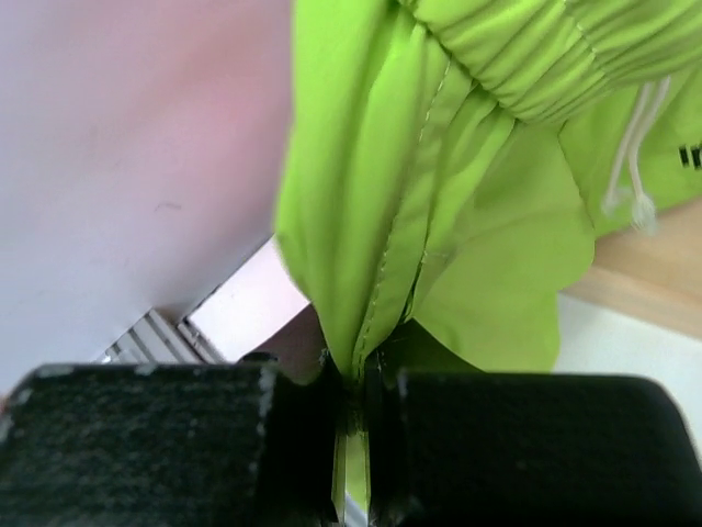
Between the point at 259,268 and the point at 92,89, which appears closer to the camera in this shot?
the point at 92,89

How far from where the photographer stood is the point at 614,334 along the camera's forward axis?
0.456 m

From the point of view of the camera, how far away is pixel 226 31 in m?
0.511

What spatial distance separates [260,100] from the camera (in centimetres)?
59.0

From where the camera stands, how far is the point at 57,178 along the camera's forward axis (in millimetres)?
466

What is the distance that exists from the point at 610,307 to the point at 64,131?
0.606m

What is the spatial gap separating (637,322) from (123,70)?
0.605m

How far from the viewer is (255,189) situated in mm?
663

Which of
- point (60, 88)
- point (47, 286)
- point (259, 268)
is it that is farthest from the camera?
point (259, 268)

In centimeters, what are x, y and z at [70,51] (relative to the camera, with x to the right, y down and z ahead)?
(-28.1, -21.5, 41.4)

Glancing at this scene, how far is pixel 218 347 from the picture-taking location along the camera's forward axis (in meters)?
0.589

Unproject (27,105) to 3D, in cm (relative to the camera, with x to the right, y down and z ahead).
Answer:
(-32.1, -16.1, 41.3)

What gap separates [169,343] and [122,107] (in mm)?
315

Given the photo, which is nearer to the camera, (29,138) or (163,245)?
(29,138)

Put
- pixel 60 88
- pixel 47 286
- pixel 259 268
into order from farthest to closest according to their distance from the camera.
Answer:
pixel 259 268
pixel 47 286
pixel 60 88

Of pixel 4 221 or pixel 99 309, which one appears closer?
pixel 4 221

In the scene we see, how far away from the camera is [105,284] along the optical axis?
1.893 ft

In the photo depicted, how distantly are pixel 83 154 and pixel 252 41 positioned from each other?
24.3 cm

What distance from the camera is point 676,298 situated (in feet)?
1.367

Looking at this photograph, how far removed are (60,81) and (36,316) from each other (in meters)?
0.284

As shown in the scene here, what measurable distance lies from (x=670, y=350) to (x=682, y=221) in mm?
155

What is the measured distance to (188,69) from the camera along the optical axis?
0.504 metres

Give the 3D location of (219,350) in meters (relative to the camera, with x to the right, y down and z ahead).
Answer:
(-0.189, 0.105, 0.585)
